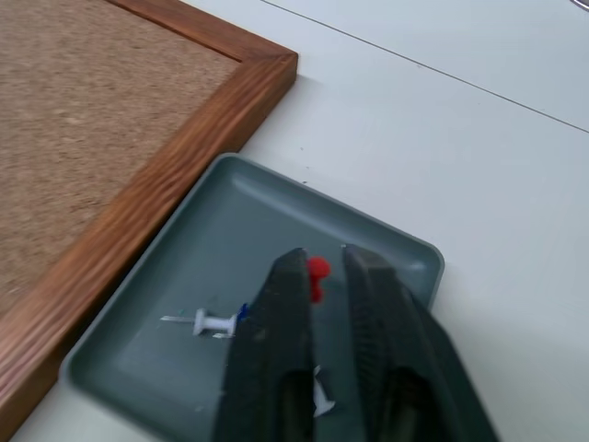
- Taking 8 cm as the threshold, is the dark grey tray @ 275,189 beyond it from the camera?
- yes
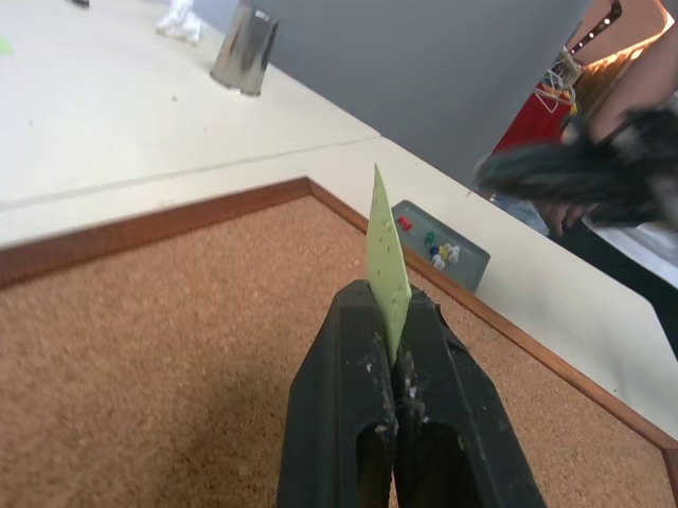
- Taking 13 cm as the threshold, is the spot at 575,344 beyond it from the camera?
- yes
